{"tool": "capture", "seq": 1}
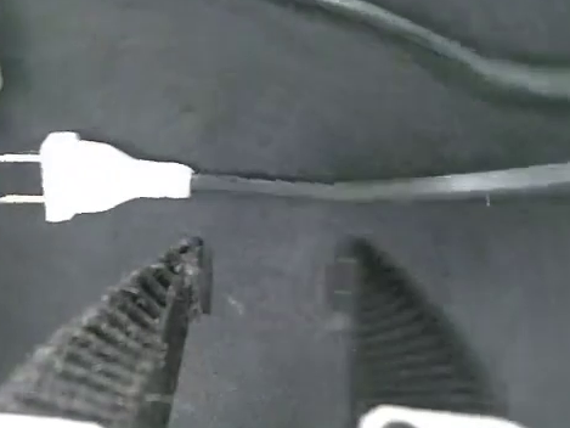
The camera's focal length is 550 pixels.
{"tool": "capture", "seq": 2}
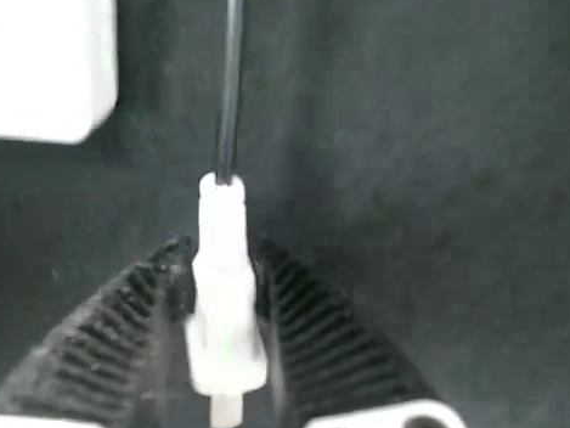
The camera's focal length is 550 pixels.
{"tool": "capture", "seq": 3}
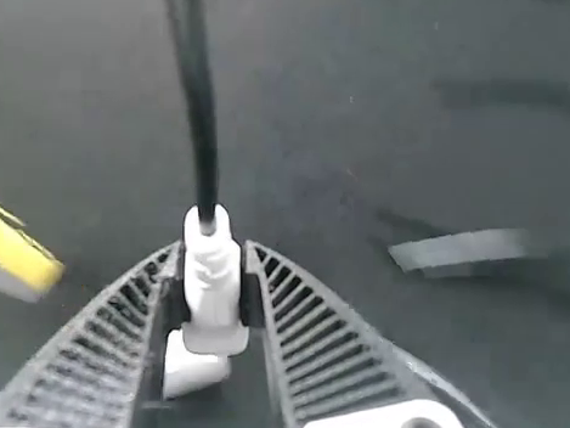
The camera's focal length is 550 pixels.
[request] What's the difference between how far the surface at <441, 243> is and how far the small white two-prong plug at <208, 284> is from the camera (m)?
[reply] 0.134 m
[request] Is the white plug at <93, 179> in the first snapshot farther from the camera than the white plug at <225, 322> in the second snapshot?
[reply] Yes
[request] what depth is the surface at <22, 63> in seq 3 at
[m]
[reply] 0.350 m
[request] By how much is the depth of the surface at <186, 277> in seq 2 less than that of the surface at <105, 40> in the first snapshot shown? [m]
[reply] 0.033 m
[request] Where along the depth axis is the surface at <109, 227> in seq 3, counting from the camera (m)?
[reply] 0.259 m
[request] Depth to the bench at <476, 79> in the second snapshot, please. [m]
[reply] 0.113 m
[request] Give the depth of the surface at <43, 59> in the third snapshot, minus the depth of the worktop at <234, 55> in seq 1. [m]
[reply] 0.205 m
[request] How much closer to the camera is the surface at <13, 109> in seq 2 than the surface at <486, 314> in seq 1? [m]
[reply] 0.089 m
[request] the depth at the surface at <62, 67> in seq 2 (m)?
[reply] 0.093 m
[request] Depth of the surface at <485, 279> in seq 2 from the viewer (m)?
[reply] 0.136 m
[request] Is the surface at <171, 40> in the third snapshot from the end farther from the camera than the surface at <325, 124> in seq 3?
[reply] No
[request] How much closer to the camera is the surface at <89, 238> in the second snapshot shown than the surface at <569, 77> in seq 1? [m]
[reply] 0.021 m
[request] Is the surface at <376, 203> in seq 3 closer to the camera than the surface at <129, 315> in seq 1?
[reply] No
